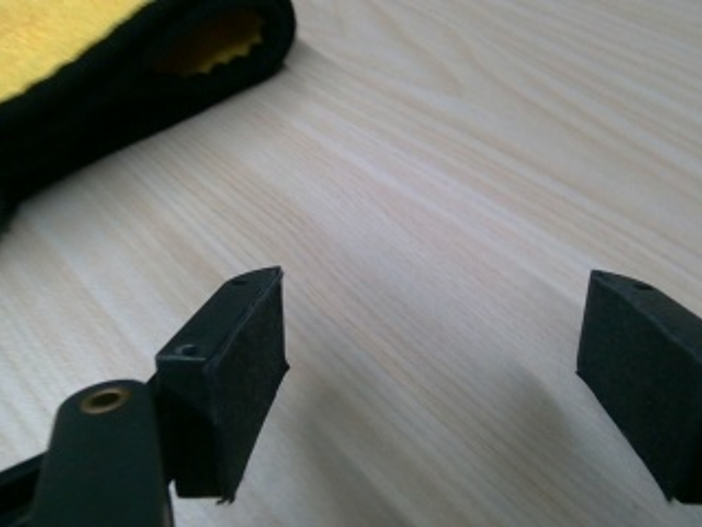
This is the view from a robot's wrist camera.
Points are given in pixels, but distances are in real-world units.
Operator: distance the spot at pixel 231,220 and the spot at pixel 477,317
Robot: Just about 7.6cm.
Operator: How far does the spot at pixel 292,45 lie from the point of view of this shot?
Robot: It's roughly 18.6cm from the lens.
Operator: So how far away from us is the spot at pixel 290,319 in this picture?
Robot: Approximately 12.7cm.
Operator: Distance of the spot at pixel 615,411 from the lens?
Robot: I'd estimate 8.1cm.
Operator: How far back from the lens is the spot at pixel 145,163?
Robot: Roughly 15.8cm.
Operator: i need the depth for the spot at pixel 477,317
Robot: The depth is 12.3cm.
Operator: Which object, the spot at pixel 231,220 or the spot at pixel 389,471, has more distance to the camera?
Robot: The spot at pixel 231,220 is farther.
